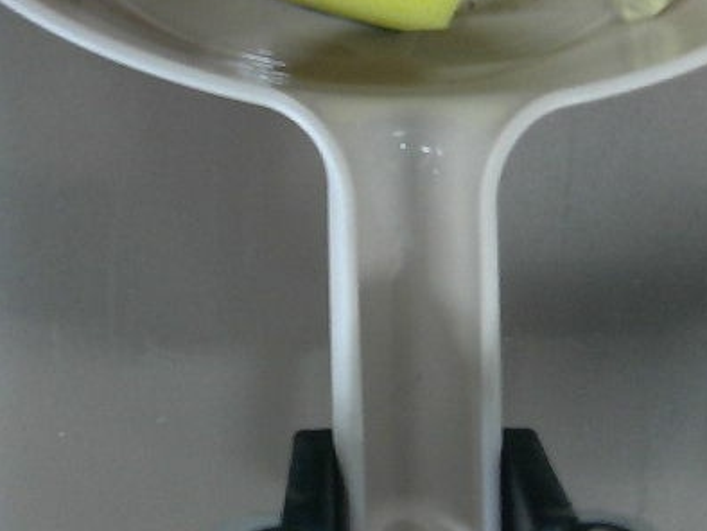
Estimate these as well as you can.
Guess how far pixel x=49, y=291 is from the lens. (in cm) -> 22.1 cm
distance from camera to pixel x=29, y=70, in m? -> 0.211 m
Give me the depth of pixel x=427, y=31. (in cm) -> 20.8 cm
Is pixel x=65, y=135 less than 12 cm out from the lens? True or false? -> false
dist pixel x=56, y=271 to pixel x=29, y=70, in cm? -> 5.1 cm
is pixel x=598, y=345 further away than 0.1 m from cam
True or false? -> true
